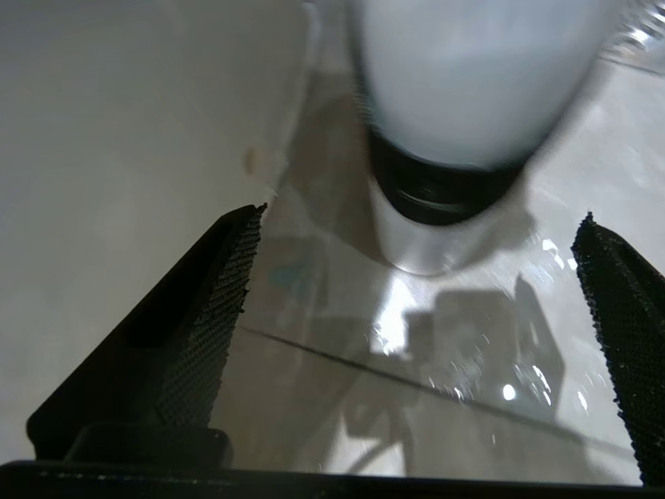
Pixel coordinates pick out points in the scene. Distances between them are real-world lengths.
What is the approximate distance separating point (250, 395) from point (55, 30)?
316 mm

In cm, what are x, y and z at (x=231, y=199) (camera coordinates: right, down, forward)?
(-6.8, -3.4, 30.7)

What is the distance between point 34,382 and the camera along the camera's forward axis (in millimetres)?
280

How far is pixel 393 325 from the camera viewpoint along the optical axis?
10.78 inches

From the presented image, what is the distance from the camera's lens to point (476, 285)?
27.4 centimetres

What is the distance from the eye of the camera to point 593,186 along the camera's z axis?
0.922ft

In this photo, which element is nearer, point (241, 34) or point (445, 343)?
point (445, 343)

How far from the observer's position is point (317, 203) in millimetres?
307

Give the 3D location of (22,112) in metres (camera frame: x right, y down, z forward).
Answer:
(-0.224, -0.100, 0.343)

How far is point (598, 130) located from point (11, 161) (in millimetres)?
411

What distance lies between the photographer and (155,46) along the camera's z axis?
346 millimetres

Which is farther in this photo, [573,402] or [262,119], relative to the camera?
[262,119]

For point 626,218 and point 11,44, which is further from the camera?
point 11,44

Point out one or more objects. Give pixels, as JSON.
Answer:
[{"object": "black band", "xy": [441, 188]}]

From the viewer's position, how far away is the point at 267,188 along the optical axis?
1.022 ft

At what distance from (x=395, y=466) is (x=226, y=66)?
0.296m

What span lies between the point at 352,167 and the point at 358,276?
78 mm

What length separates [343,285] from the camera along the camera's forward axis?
28.7cm
